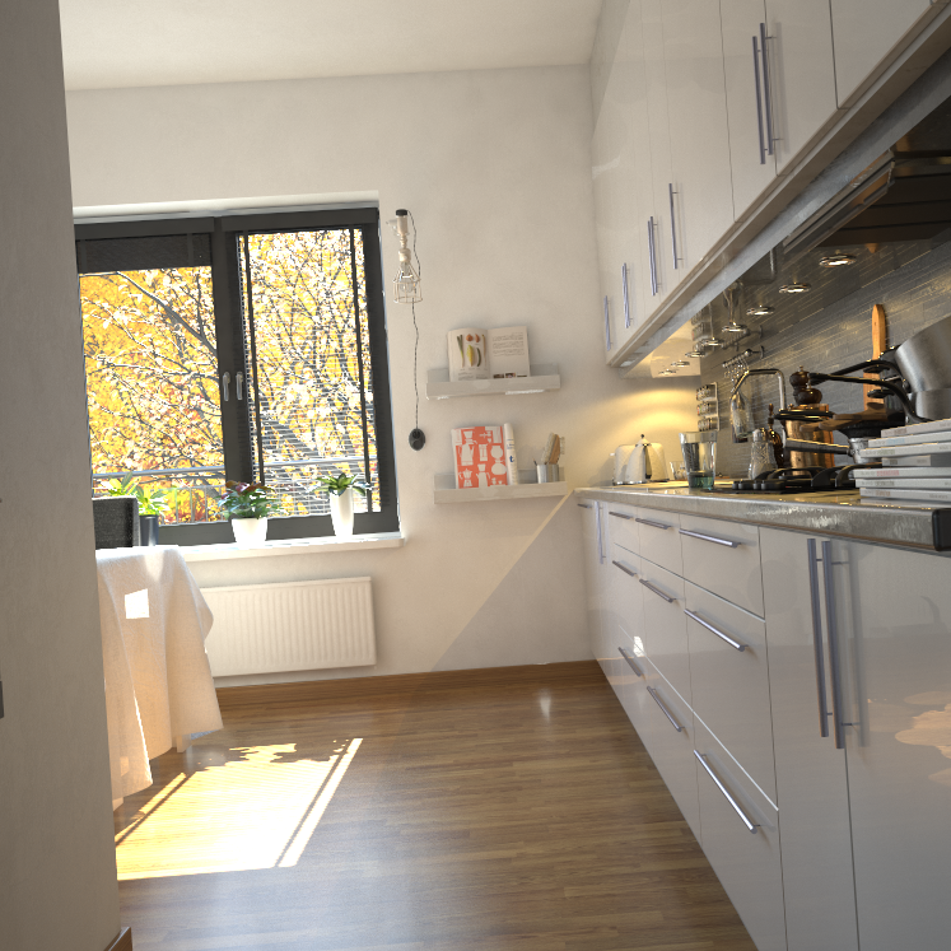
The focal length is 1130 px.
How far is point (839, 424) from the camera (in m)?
2.130
